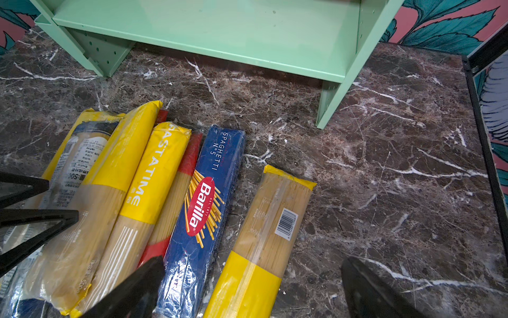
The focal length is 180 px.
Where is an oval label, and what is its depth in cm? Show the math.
Position in the image: (202, 201)
Edges: (190, 203), (210, 209)
Size in pixels = √((210 - 190)² + (209 - 203)²) = 21 px
Real size ≈ 3.2 cm
Distance = focal length × real size / size in pixels = 180 × 3.2 / 21 = 27.4 cm
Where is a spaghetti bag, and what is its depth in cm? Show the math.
Position in the image: (244, 295)
Edges: (236, 241), (288, 261)
Size in pixels = √((288 - 236)² + (261 - 241)²) = 56 px
Real size ≈ 7.8 cm
Distance = focal length × real size / size in pixels = 180 × 7.8 / 56 = 25.1 cm
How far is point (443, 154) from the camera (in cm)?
33.3
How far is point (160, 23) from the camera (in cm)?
28.8
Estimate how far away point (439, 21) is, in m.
0.417
